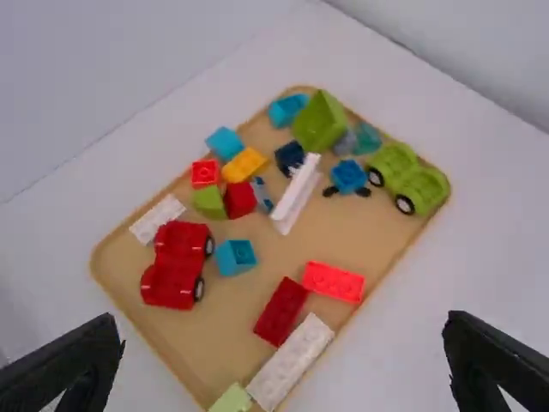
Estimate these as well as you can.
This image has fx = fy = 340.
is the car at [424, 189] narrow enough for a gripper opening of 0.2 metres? Yes
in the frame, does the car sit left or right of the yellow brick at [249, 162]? Right
